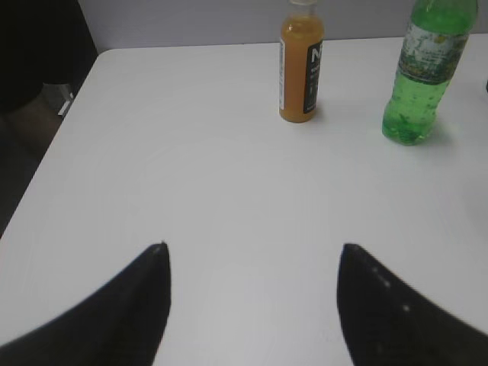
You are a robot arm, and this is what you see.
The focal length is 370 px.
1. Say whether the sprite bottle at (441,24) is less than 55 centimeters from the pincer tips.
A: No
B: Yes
B: Yes
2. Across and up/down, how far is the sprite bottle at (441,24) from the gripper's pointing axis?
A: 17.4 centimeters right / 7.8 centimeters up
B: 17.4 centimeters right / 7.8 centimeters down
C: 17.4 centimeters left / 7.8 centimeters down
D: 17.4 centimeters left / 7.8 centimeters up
A: 17.4 centimeters right / 7.8 centimeters up
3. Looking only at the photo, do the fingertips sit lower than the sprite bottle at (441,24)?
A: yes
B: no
A: yes
